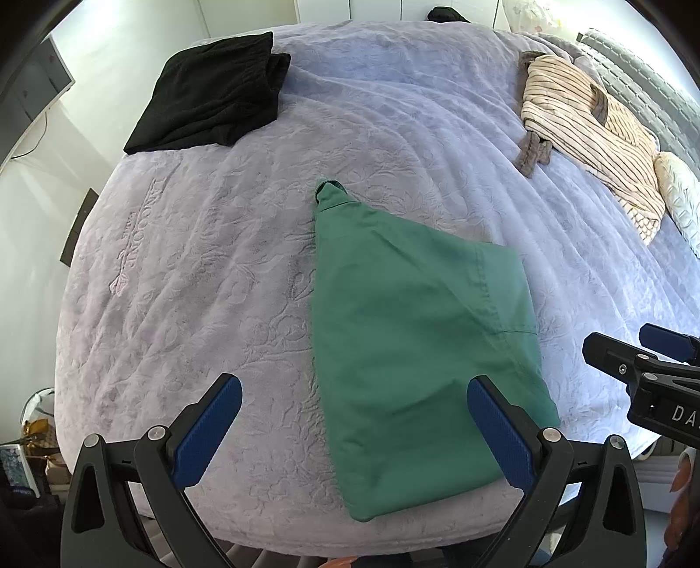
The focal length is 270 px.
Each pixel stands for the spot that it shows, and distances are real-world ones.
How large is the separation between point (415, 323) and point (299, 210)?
237 mm

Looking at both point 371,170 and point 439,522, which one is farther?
point 371,170

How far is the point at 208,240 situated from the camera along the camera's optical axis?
37.3 cm

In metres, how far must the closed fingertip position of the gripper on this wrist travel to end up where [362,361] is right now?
0.136

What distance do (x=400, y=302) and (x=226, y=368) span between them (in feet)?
0.738

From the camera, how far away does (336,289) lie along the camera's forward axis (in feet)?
0.961

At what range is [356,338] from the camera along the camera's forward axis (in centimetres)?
27.2

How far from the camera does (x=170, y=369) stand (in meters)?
0.304

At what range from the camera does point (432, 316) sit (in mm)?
281

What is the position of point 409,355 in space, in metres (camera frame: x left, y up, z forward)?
(-0.061, -0.059, 0.265)

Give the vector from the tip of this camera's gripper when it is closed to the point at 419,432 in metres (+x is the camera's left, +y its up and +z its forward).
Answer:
(-0.068, -0.098, 0.106)

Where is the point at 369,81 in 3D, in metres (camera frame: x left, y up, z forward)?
(-0.052, 0.553, 0.531)

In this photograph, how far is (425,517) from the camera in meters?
0.226

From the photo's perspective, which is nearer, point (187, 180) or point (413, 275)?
point (413, 275)

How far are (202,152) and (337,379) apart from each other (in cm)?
53.5

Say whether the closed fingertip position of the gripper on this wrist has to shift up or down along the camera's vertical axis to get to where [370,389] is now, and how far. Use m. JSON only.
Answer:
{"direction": "down", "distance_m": 0.055}

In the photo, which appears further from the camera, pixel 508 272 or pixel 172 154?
pixel 172 154

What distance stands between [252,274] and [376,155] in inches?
11.30

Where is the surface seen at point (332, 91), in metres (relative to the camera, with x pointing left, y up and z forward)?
(0.040, 0.479, 0.497)

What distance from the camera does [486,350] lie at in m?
0.266

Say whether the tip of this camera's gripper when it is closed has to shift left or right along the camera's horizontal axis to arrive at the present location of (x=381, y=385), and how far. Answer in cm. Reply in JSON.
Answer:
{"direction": "right", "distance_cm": 3.1}

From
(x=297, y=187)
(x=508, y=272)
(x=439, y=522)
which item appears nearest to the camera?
(x=439, y=522)

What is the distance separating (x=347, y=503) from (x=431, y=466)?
93mm

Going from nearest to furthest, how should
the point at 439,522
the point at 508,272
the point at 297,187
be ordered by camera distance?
the point at 439,522 → the point at 508,272 → the point at 297,187

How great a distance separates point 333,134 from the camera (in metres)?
0.445

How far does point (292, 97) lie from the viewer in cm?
50.4

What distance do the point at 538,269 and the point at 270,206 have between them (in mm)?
423
